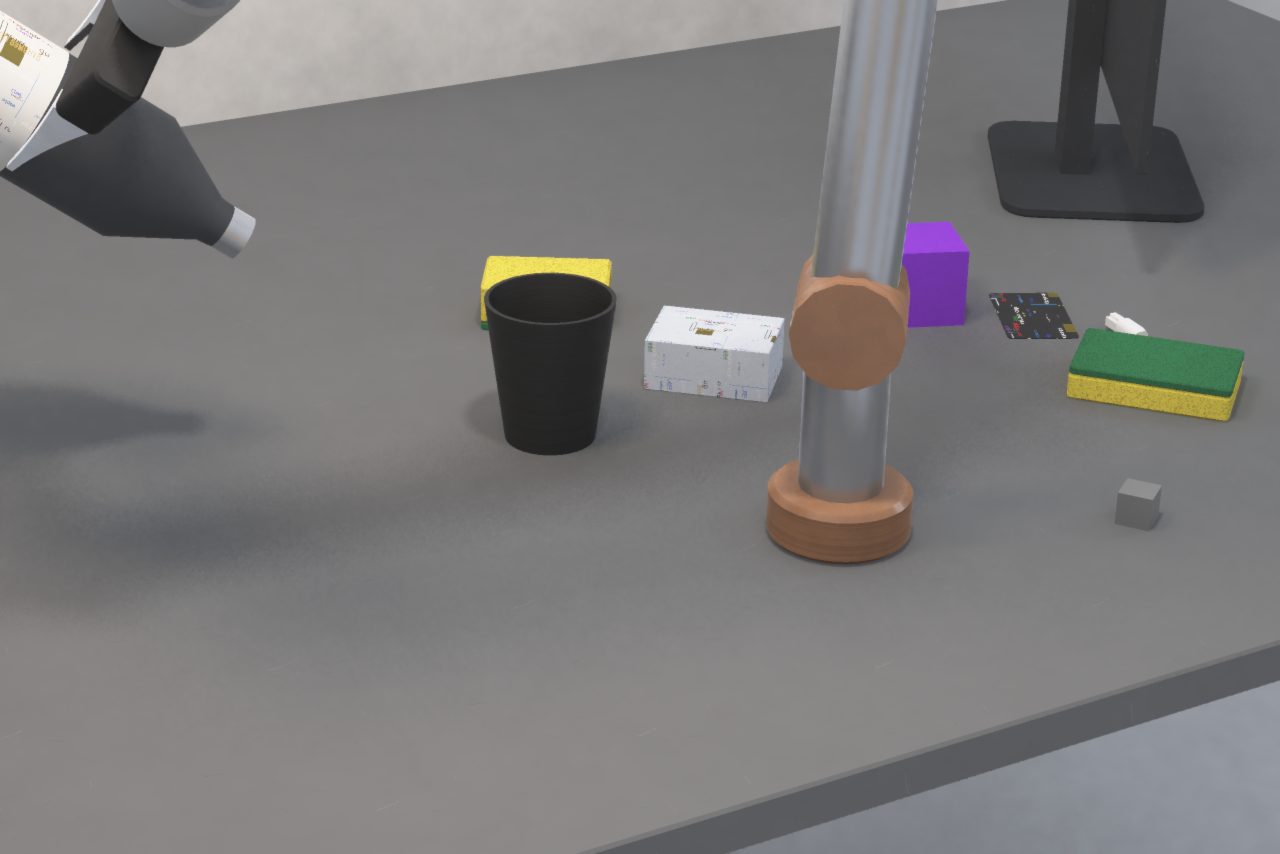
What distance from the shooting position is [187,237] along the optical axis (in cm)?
164.2

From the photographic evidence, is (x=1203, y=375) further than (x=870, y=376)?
Yes

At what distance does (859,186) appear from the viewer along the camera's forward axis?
1518 millimetres

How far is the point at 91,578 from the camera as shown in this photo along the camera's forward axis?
1579 mm

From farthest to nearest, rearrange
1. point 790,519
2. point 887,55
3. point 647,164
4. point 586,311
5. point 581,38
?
point 581,38, point 647,164, point 586,311, point 790,519, point 887,55

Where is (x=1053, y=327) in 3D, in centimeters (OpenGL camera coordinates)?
(31.2, 7.5, -194.7)

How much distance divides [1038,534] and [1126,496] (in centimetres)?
6.2

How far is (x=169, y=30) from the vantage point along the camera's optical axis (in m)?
1.417

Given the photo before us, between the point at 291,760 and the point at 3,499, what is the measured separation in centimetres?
37.3

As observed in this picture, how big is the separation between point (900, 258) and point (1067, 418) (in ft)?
1.004

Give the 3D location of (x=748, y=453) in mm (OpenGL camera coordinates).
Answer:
(74, -18, -1749)

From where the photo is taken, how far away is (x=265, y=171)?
7.283 feet

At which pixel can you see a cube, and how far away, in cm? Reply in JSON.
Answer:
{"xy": [1138, 504], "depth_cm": 165.3}

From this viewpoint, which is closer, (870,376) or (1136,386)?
(870,376)

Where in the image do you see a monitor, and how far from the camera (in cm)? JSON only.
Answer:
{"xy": [1101, 160], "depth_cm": 225.2}

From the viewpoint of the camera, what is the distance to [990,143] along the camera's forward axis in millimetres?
2294

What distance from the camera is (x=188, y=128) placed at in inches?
91.14

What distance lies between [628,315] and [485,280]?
11.5 centimetres

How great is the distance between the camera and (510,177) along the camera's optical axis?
2.217 metres
